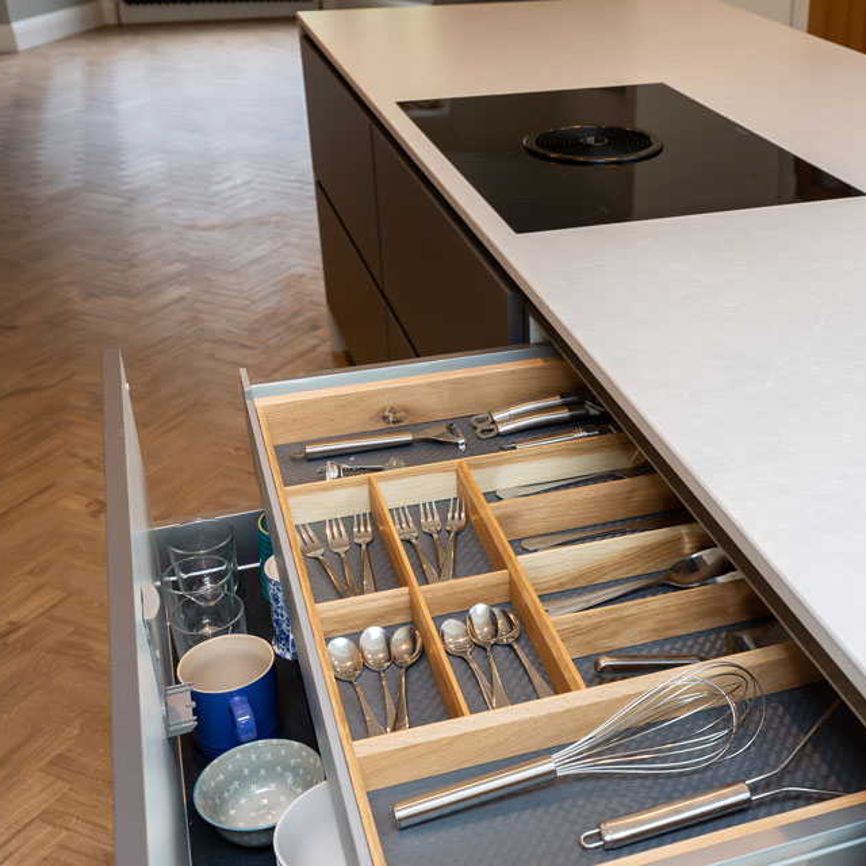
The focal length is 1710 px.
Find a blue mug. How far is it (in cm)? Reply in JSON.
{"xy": [232, 692], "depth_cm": 153.7}
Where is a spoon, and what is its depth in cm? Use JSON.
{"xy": [673, 577], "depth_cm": 150.8}
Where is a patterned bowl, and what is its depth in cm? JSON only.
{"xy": [255, 788], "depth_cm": 153.6}
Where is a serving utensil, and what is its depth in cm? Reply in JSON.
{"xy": [628, 740], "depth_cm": 132.0}
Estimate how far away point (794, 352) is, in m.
1.513
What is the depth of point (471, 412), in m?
1.737
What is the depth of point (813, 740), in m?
1.330
